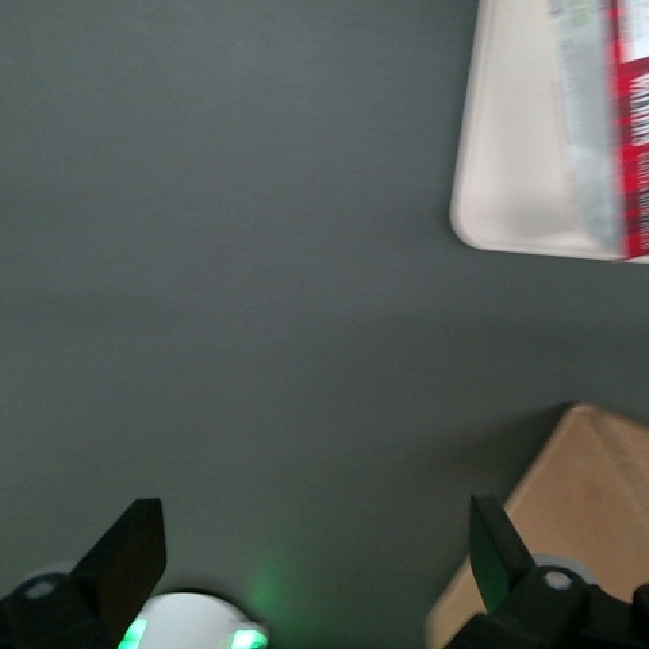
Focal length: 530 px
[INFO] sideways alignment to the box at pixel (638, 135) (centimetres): 17 to the right
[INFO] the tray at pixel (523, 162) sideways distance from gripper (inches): 6 to the right
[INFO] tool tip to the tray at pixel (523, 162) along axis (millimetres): 302
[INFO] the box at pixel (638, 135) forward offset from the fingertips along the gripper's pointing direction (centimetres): 15
